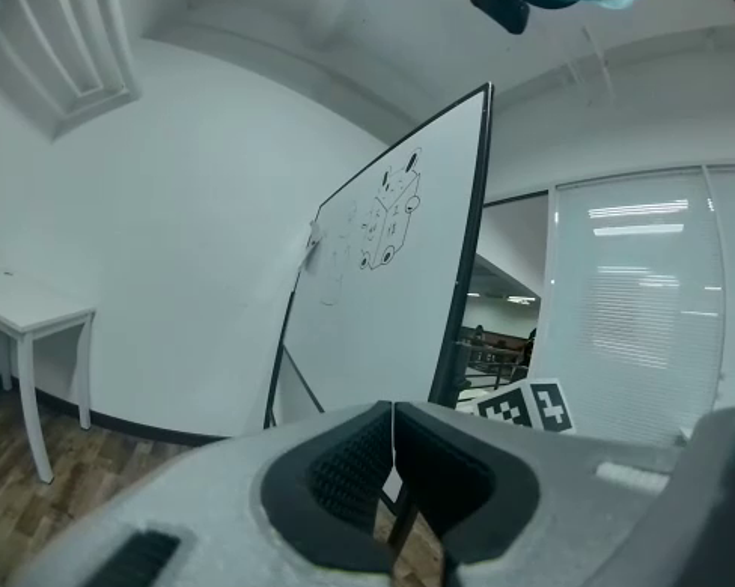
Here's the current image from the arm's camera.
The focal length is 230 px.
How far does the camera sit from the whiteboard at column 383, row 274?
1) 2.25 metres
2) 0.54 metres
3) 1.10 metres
2) 0.54 metres
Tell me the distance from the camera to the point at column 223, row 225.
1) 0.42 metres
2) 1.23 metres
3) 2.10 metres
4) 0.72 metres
2) 1.23 metres
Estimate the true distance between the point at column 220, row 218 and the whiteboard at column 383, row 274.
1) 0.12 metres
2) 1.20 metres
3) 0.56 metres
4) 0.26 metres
2) 1.20 metres
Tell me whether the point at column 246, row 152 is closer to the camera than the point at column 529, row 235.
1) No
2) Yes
2) Yes
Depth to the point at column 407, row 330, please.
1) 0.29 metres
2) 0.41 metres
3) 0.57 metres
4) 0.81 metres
2) 0.41 metres
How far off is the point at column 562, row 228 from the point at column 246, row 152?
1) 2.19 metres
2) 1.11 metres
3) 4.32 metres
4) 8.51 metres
1) 2.19 metres
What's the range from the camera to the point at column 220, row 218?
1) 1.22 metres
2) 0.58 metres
1) 1.22 metres
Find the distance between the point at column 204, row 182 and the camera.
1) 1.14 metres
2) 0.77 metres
1) 1.14 metres
